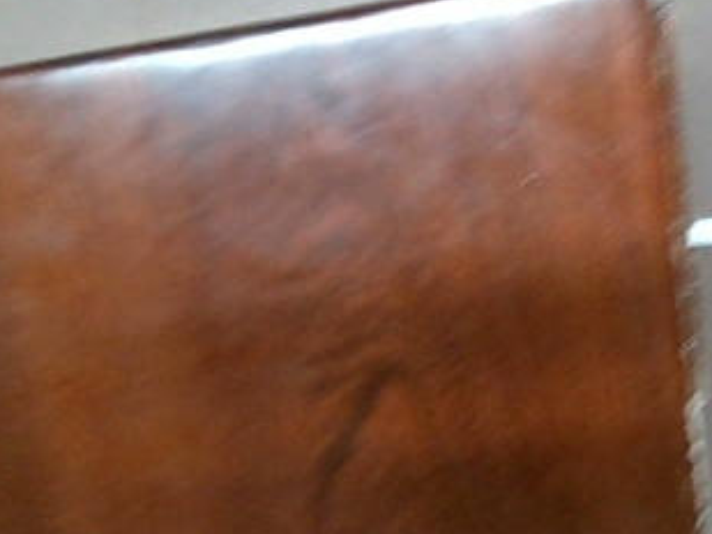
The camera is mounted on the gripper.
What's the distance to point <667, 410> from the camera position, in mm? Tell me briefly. From the lens, point <667, 410> is about 289 mm away.
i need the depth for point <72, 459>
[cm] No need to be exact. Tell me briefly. In this image, the depth of point <72, 459> is roughly 31 cm.
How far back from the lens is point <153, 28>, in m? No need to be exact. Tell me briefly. The z-distance from the camera to point <153, 28> is 0.49 m.
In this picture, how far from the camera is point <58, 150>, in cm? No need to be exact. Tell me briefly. The distance between the lens and point <58, 150> is 29 cm.
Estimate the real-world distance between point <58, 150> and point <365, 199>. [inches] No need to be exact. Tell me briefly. The vector from point <58, 150> to point <365, 199> has a length of 4 in.
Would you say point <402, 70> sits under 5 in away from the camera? No.
